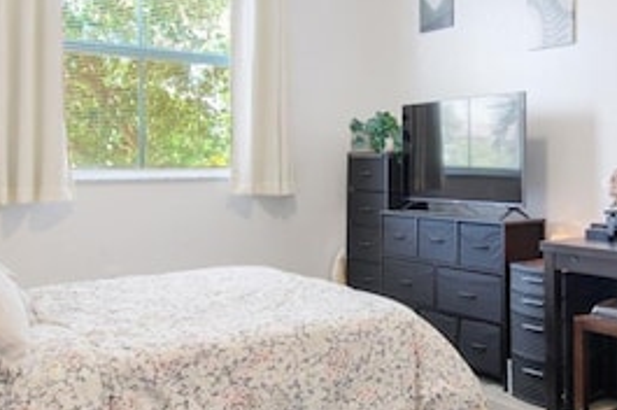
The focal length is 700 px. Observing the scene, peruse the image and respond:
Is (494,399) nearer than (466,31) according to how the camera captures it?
Yes

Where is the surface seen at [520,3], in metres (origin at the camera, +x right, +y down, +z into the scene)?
(1.21, -1.14, 3.77)

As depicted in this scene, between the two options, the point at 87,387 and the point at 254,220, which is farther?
the point at 254,220

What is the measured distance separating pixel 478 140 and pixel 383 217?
840 mm

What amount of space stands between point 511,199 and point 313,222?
1633 millimetres

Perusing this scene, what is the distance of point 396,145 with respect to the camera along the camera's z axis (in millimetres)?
4450

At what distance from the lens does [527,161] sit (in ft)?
12.2

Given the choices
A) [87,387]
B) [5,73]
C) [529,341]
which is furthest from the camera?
[5,73]

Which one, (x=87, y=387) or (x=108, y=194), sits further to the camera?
(x=108, y=194)

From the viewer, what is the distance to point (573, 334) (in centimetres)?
301

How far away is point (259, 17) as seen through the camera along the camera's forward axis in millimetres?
4469

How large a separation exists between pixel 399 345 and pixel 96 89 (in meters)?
2.59

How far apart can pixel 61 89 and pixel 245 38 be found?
45.0 inches

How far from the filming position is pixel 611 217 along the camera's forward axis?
2951 millimetres

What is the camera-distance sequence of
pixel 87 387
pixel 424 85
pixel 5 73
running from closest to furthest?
1. pixel 87 387
2. pixel 5 73
3. pixel 424 85

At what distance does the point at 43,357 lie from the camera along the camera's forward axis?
2070 millimetres

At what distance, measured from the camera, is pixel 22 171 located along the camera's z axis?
3.85 meters

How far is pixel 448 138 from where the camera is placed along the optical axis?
4.00 metres

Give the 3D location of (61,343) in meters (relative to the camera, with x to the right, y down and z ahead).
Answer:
(-0.69, 0.40, 2.20)

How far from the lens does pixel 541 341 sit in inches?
125

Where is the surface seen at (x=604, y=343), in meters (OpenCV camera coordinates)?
(1.44, 0.68, 3.23)

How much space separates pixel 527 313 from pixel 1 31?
2.98 metres

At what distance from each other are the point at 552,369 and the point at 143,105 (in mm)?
2805
